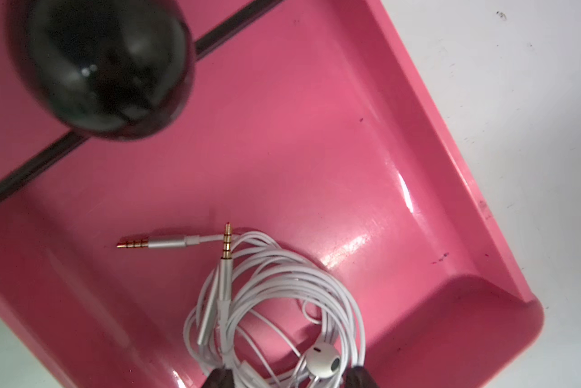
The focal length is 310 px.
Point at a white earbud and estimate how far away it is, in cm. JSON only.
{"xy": [321, 356], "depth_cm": 14.4}
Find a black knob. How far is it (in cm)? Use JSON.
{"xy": [104, 48], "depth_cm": 6.1}
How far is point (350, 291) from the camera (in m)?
0.150
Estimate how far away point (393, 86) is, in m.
0.125
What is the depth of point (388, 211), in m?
0.149
